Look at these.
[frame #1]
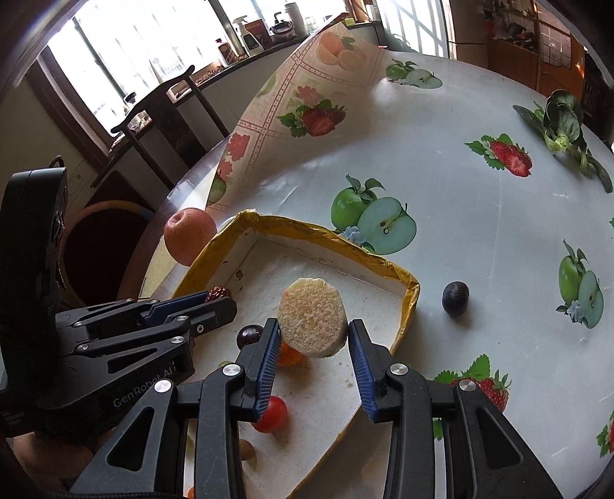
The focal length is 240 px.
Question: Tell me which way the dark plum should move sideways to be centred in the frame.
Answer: left

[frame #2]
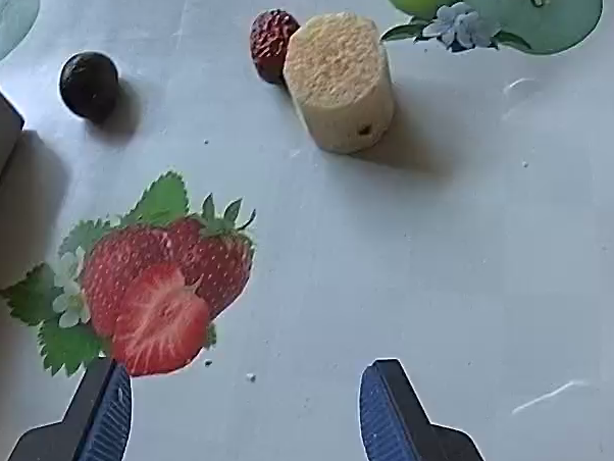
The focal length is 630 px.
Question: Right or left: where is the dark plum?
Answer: left

